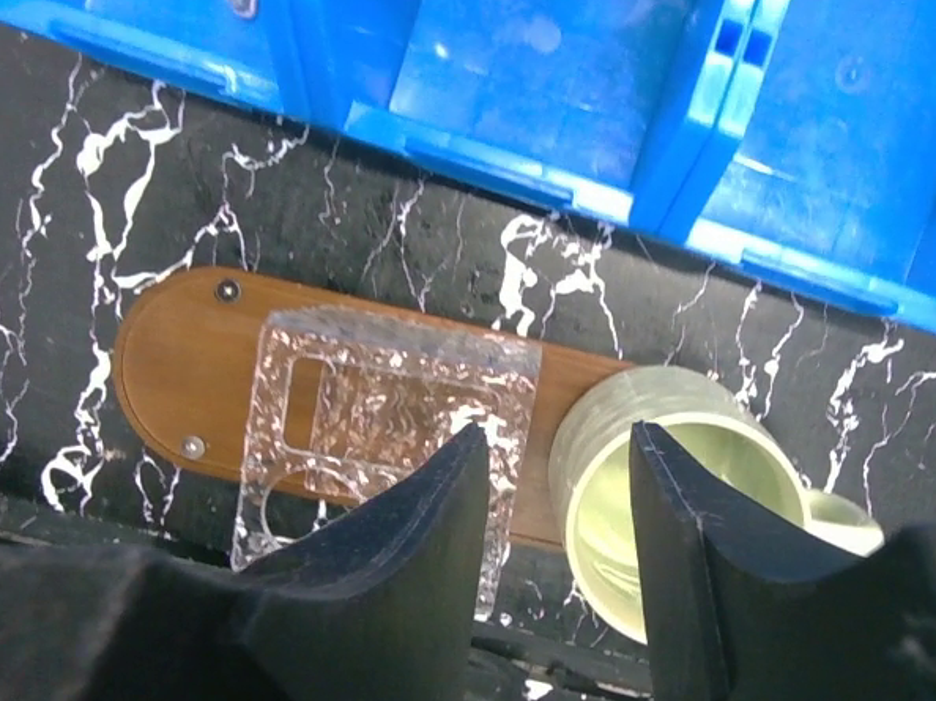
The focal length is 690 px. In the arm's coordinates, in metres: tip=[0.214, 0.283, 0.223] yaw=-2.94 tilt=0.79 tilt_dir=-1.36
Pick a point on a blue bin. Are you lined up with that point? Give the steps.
Blue bin: at (861, 125)
Going straight down, the gripper lands at: (544, 374)
Offset right in the picture ≈ 0.159 m
Offset up in the picture ≈ 0.114 m
Picture right, in the arm's axes = (cos(yaw), sin(yaw)) = (cos(-2.94), sin(-2.94)) = (-0.980, -0.200)
Picture up, in the arm's axes = (-sin(yaw), cos(yaw)) = (0.200, -0.980)
Move = offset right × picture right + offset up × picture up = 0.159 × (-0.980, -0.200) + 0.114 × (0.200, -0.980) = (-0.133, -0.144) m
Goal = tip + move = (0.214, 0.283) + (-0.133, -0.144) = (0.081, 0.139) m
Distance to move = √((-0.133)² + (-0.144)²) = 0.196 m
Lined up (within 0.02 m)? 0.196 ≥ 0.02, so no
